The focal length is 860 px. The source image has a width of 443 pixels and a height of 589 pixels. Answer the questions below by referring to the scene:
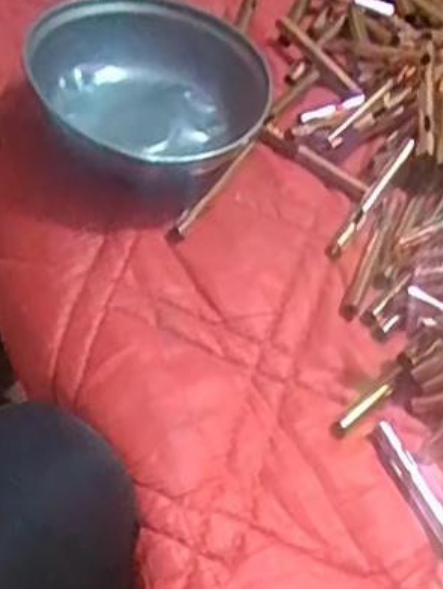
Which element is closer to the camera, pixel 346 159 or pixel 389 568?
pixel 389 568

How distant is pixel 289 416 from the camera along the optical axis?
0.432 metres

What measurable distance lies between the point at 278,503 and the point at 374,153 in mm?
238

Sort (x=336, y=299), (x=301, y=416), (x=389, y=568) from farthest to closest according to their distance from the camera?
(x=336, y=299) > (x=301, y=416) > (x=389, y=568)

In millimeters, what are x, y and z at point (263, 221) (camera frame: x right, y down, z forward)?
(24, -41, 500)

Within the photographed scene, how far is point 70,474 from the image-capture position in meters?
0.336

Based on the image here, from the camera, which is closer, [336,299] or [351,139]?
[336,299]

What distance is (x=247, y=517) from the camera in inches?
15.45

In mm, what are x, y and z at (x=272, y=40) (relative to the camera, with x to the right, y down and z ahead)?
(34, -169, 599)

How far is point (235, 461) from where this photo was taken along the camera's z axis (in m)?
0.408

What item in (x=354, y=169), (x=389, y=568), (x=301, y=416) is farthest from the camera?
(x=354, y=169)

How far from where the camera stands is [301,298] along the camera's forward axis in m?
0.476

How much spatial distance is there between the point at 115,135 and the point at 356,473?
252mm

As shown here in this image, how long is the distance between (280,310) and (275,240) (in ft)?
0.151

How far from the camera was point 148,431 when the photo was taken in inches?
15.90

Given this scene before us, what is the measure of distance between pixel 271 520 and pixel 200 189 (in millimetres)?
194

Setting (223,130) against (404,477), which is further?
(223,130)

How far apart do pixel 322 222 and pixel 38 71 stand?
183mm

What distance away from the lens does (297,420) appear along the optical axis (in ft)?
1.415

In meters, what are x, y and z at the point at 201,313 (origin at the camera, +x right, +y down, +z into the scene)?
(-0.011, 0.010, 0.458)

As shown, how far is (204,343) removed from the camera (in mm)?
449

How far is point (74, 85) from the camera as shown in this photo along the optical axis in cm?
52.1

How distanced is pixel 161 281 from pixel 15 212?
103 millimetres
